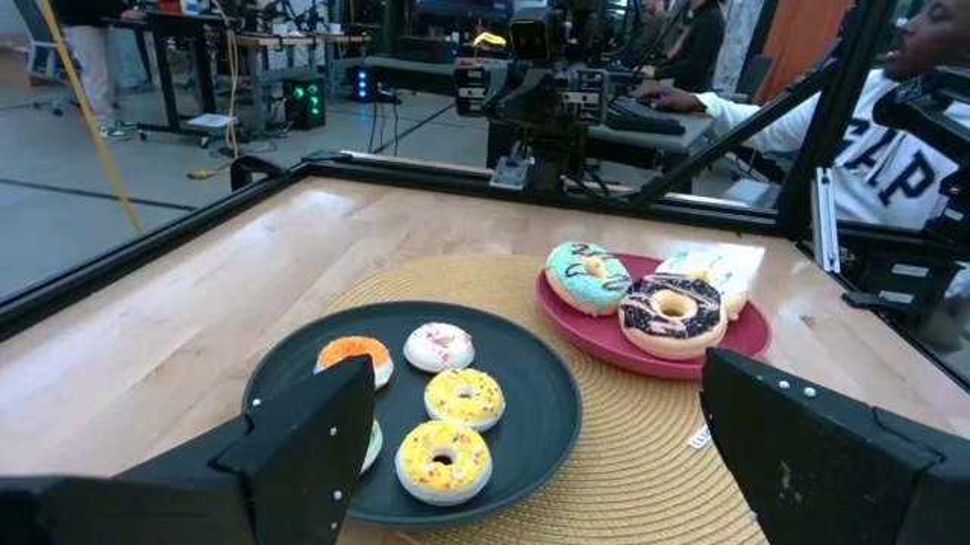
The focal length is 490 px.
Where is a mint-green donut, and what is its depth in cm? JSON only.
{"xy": [594, 289], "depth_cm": 42.2}
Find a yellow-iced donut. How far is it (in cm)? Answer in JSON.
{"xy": [463, 392], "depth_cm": 30.0}
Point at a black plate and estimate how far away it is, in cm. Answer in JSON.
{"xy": [531, 439], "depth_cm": 28.4}
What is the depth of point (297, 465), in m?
0.07
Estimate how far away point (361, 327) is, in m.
0.37
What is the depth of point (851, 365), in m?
0.41
